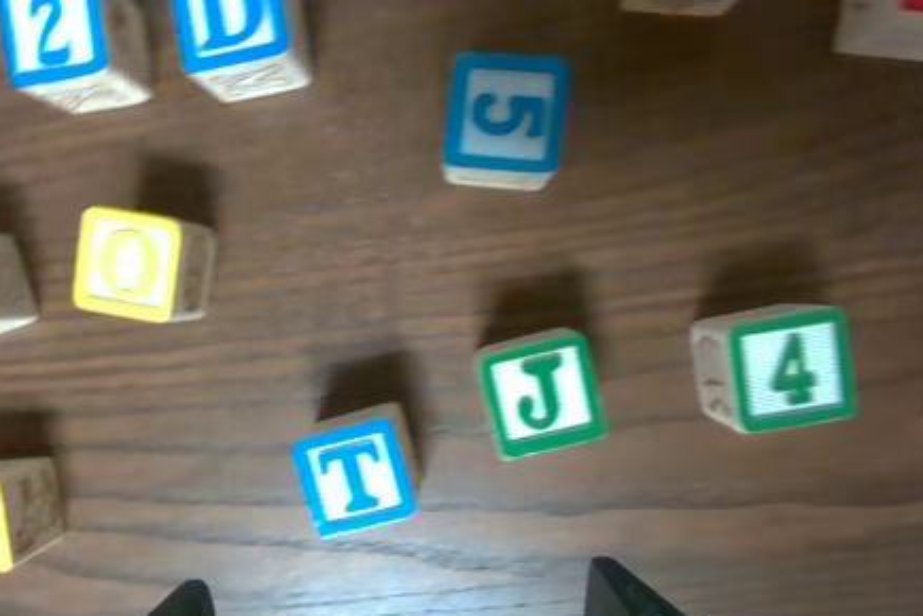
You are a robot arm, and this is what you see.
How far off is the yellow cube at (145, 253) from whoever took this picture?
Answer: 19.9 cm
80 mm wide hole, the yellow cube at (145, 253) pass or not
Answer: yep
